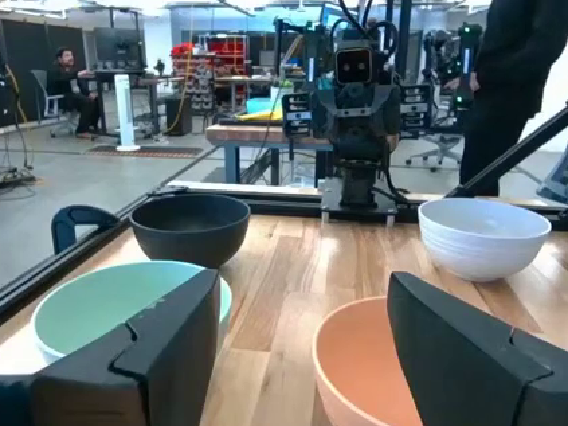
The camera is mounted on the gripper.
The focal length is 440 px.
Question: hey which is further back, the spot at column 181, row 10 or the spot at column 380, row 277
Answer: the spot at column 181, row 10

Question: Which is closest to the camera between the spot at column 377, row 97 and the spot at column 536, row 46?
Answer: the spot at column 377, row 97

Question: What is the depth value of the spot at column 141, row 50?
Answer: 500.0 cm

